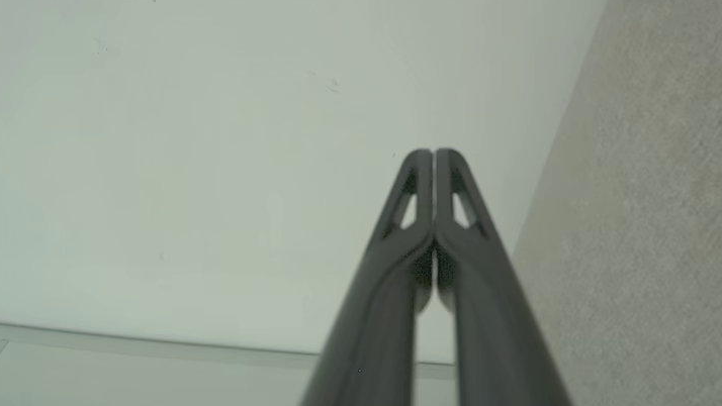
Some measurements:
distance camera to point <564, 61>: 58 cm
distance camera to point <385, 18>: 59 cm
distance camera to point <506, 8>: 56 cm
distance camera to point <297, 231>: 84 cm
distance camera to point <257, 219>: 84 cm
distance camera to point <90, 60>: 64 cm
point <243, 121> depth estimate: 72 cm
